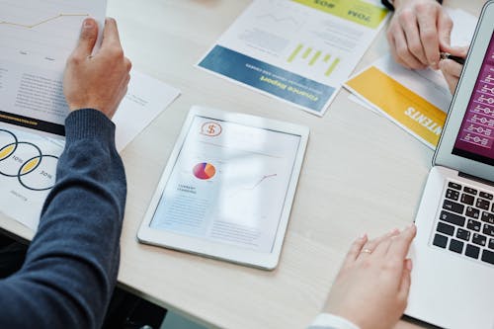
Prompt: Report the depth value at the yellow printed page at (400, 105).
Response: Depth: 130.9 centimeters.

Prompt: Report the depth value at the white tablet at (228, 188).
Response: Depth: 118.4 centimeters.

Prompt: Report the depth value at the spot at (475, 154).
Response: Depth: 118.5 centimeters.

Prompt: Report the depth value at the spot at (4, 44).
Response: Depth: 121.5 centimeters.

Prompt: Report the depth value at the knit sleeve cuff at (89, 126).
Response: Depth: 117.1 centimeters.

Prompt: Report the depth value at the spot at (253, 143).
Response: Depth: 124.0 centimeters.

